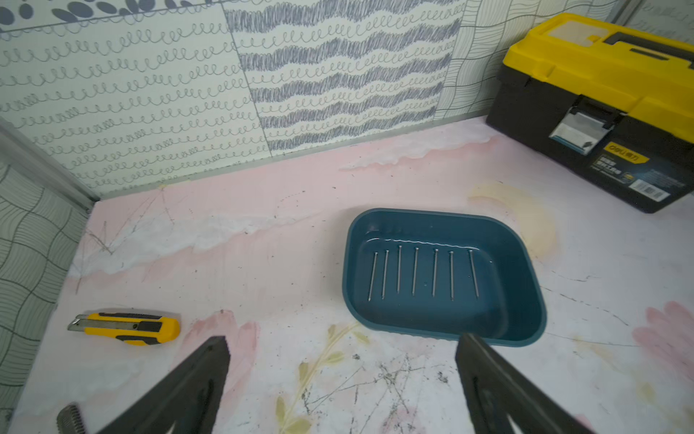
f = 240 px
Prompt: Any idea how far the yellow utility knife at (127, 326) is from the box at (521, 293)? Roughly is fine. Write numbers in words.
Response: five hundred fifty-eight millimetres

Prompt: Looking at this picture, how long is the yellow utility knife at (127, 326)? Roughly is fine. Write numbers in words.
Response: one hundred sixty millimetres

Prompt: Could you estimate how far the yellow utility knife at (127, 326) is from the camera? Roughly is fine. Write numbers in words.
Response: three hundred forty-one millimetres

